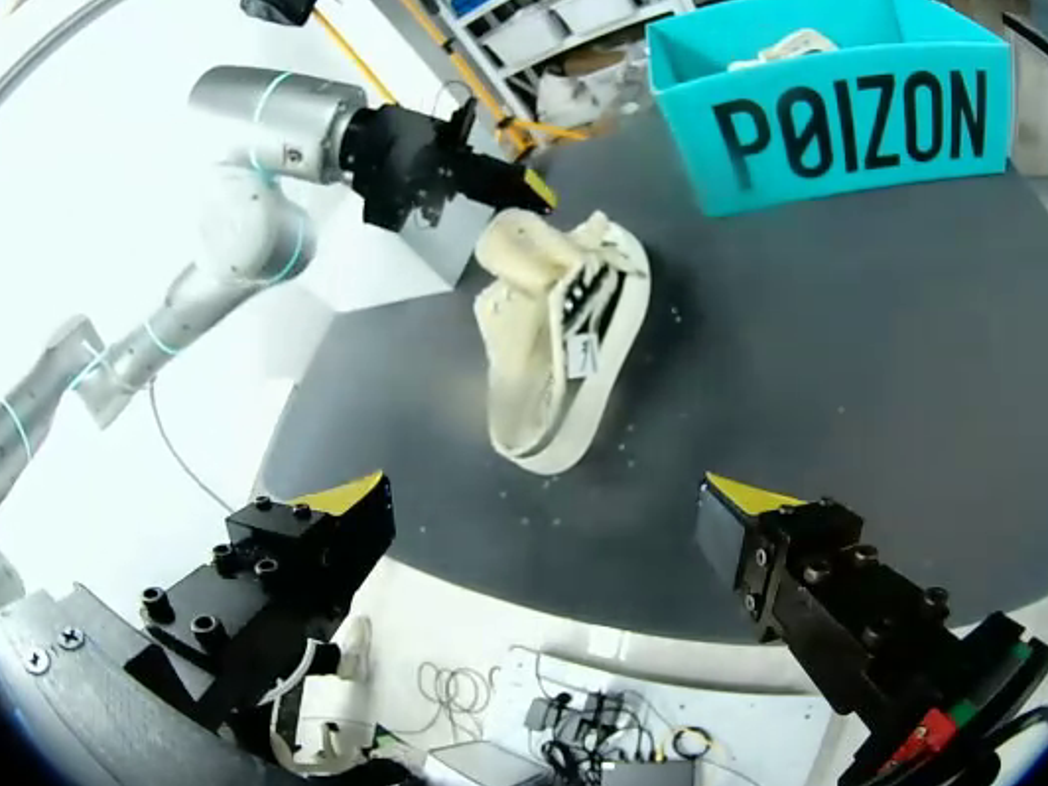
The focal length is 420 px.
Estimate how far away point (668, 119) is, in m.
0.331
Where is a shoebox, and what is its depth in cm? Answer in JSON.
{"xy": [867, 115], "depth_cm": 25.2}
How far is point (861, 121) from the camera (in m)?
0.259
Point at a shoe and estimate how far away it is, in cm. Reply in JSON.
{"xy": [560, 314], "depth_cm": 32.6}
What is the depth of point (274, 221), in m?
0.314
